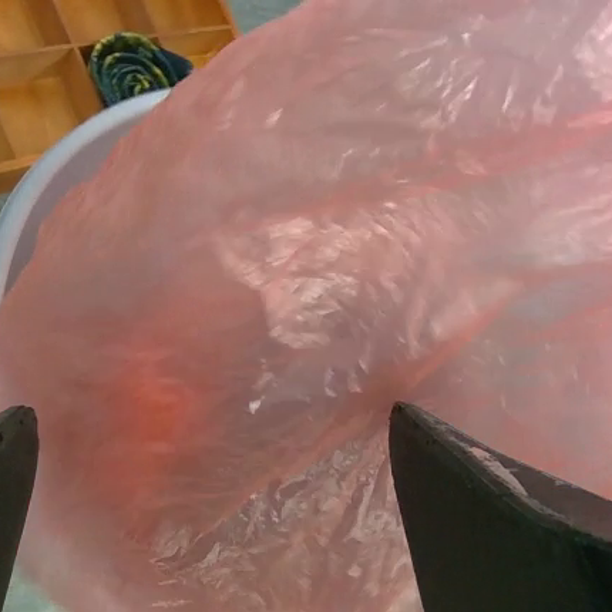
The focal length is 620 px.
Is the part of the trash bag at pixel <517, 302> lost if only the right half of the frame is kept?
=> no
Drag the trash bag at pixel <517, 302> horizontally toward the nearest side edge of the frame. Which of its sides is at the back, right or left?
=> left
